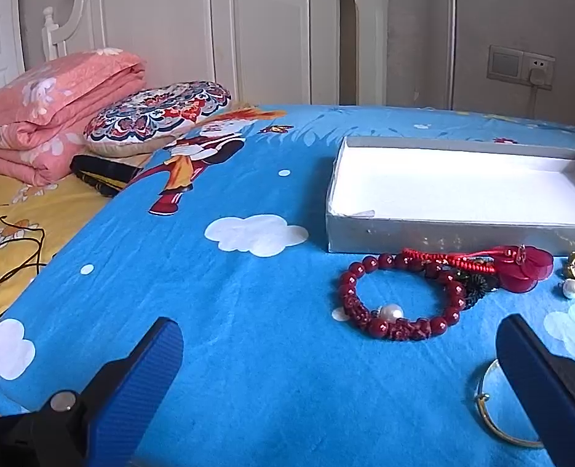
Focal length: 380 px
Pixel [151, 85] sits 48 in from the camera.
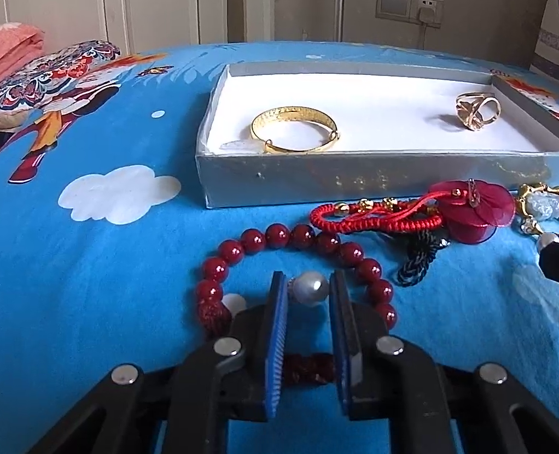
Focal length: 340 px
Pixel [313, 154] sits 6 in from the camera.
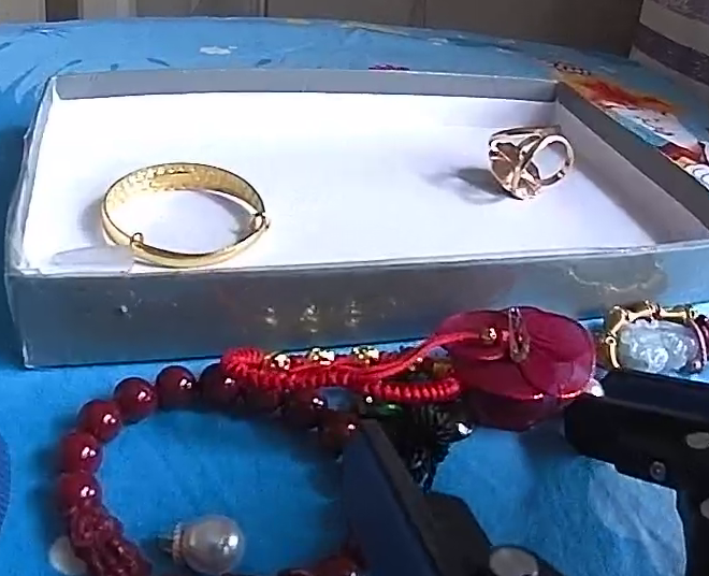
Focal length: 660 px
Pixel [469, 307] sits 8 in from the camera.
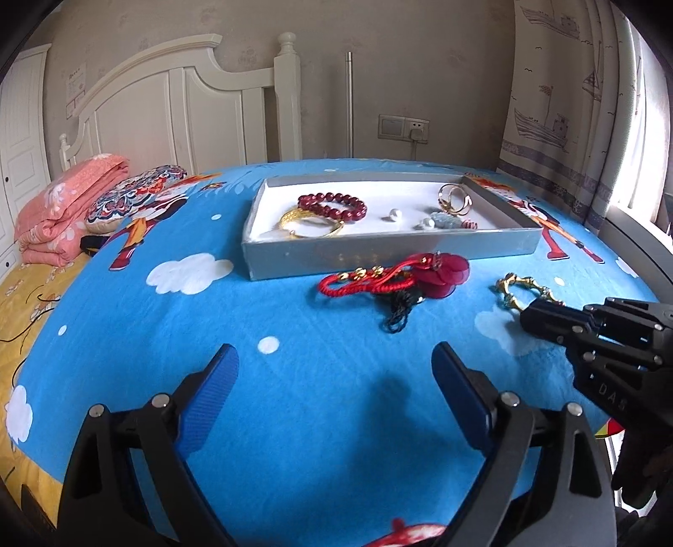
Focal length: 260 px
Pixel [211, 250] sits 9 in from the camera.
